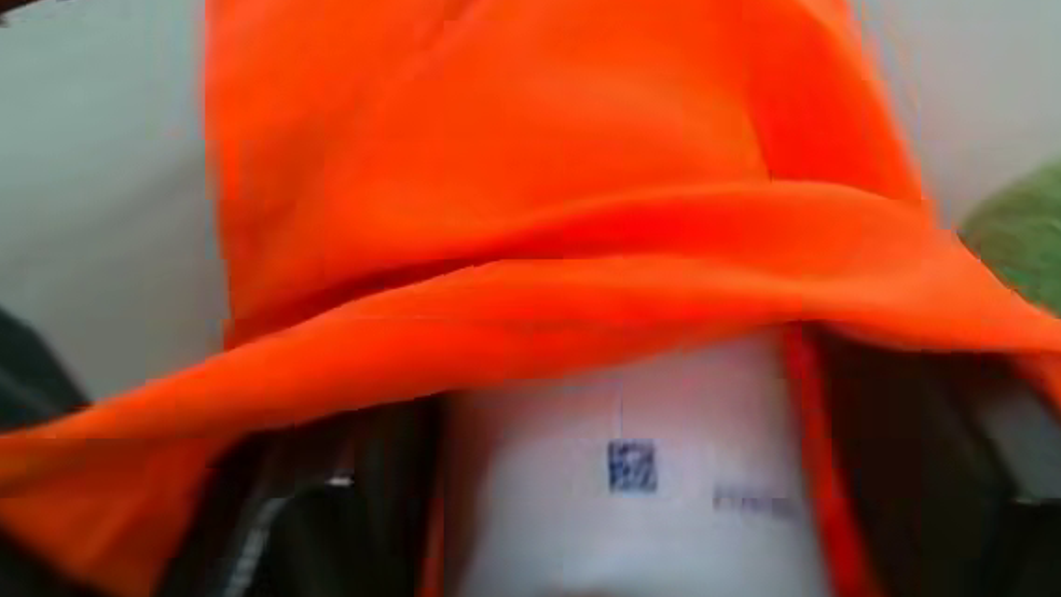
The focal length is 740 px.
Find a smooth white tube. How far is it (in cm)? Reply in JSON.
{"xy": [631, 517], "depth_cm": 6.2}
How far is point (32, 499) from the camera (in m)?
0.062
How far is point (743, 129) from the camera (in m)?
0.092
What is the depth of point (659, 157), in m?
0.079
